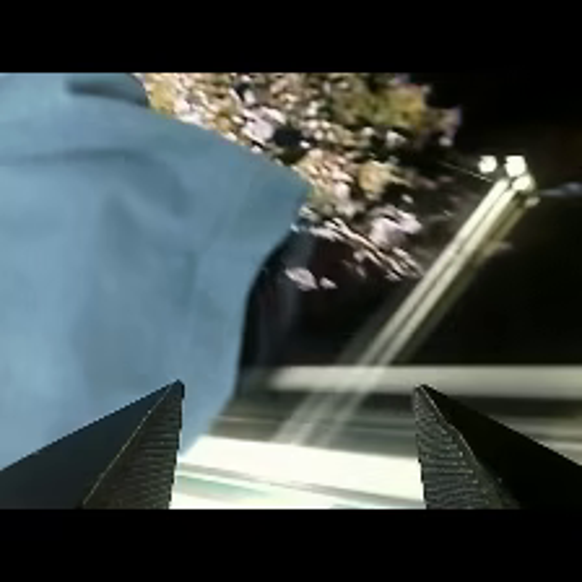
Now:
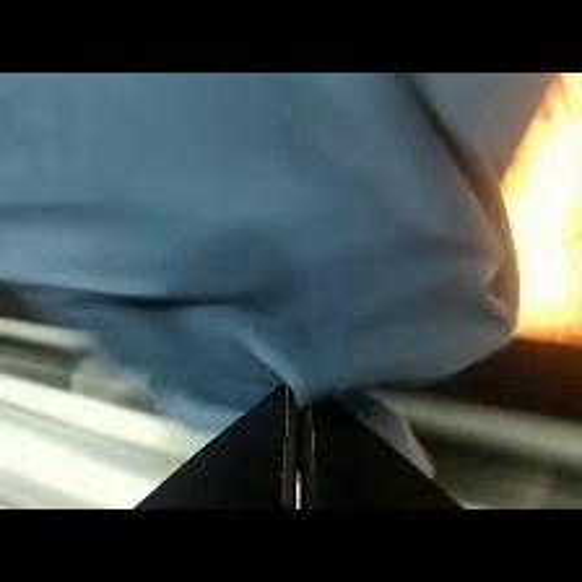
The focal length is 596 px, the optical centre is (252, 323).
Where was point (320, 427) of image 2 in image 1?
on the gripper
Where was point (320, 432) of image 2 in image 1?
on the gripper
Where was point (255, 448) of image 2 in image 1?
on the gripper
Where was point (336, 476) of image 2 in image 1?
on the gripper
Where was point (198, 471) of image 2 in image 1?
on the gripper
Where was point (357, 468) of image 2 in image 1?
on the gripper
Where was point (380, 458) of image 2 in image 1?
on the gripper
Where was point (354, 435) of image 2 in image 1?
on the gripper
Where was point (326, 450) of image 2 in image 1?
on the gripper
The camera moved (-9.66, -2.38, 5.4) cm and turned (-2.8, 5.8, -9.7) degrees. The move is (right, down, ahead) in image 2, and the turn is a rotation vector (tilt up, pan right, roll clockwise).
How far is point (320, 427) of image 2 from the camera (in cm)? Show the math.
Same point in image 1: it moves with the camera, so can't triangulate
Depth by eye ≈ 14.4 cm
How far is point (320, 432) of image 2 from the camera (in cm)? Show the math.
Same point in image 1: it moves with the camera, so can't triangulate
Depth by eye ≈ 14.0 cm
